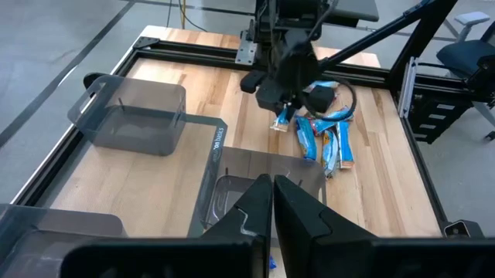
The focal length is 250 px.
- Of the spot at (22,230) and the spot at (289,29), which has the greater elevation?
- The spot at (289,29)
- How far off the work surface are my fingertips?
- 13.2 in
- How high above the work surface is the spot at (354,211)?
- 0.0 in
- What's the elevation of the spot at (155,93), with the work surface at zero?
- 1.9 in
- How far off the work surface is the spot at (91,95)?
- 1.8 in
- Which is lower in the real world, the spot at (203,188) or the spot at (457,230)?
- The spot at (203,188)
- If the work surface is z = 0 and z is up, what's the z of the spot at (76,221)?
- 2.0 in
